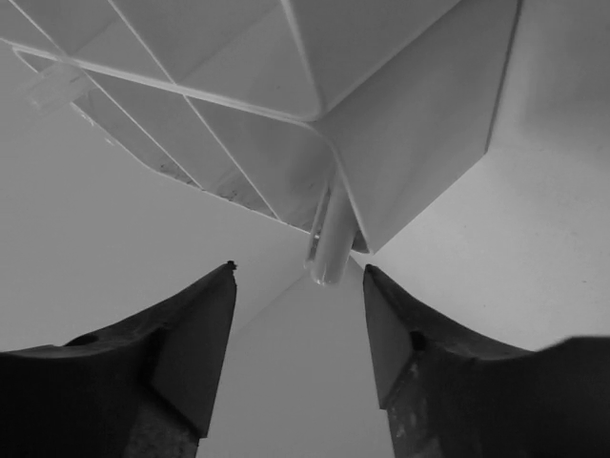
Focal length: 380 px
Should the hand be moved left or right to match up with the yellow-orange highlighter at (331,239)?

right

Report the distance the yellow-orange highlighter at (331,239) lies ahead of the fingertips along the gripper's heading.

1.4 cm

